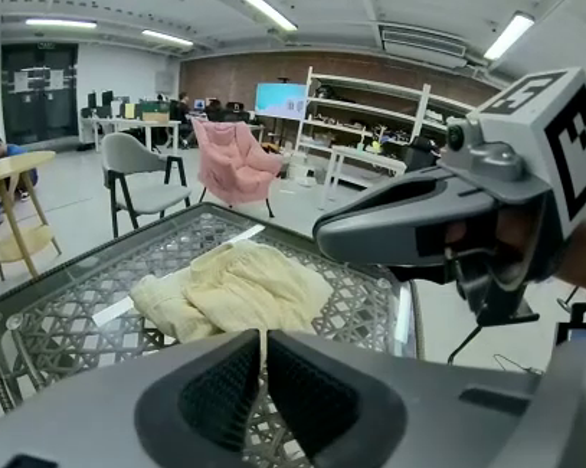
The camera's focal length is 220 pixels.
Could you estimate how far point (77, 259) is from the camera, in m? Somewhere near 0.299 metres.
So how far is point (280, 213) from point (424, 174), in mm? Somewhere around 2186 millimetres.
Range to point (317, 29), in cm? I'd say 311.1 centimetres.
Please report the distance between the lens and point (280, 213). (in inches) Somewhere near 91.4 inches.
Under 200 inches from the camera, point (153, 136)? yep
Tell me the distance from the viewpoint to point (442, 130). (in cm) 290.8 centimetres.
